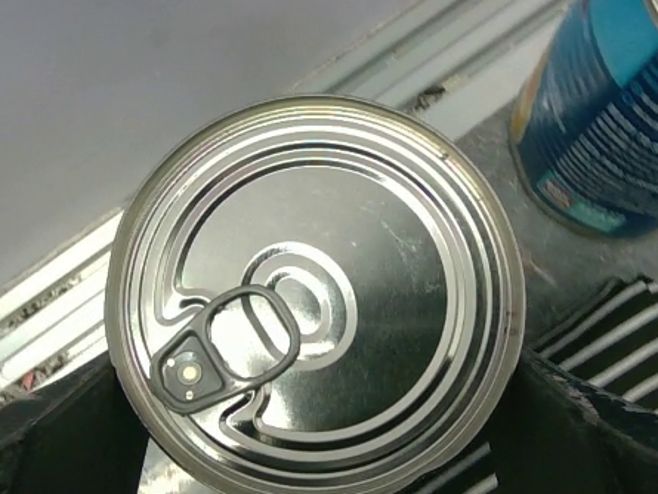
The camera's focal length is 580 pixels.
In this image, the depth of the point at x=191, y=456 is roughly 0.105 m.
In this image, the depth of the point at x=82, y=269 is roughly 0.280 m.
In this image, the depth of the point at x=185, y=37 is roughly 0.217 m.
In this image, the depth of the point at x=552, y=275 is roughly 0.223 m.
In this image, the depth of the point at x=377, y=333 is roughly 0.110 m.
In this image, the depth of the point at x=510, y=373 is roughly 0.109 m.
